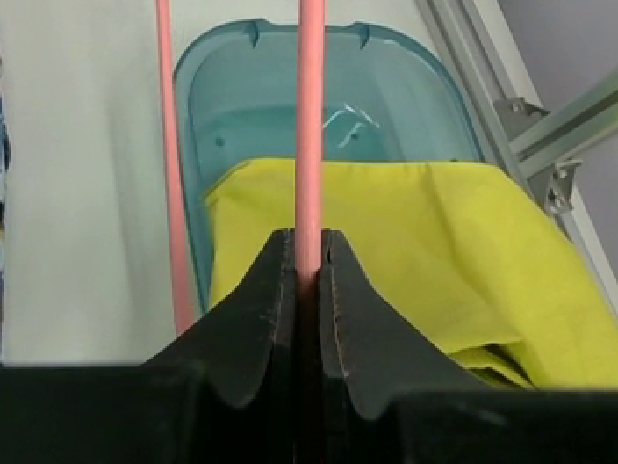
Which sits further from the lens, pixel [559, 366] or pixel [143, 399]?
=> pixel [559, 366]
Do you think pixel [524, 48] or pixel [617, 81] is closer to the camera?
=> pixel [617, 81]
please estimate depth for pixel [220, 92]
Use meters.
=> 0.549 m
